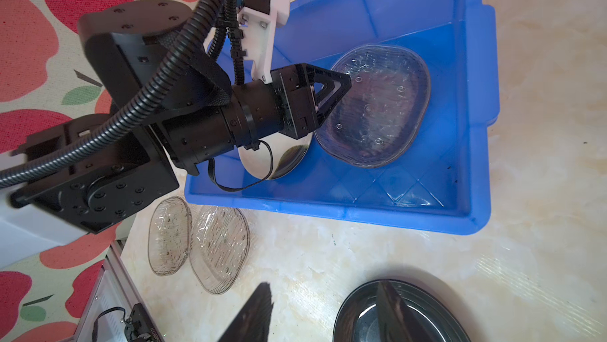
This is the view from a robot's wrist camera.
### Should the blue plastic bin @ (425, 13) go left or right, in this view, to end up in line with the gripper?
left

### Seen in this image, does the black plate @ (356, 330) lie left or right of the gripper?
right

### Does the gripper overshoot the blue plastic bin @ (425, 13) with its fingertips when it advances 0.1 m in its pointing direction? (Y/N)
N

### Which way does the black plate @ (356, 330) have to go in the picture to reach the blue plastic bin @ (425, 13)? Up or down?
up

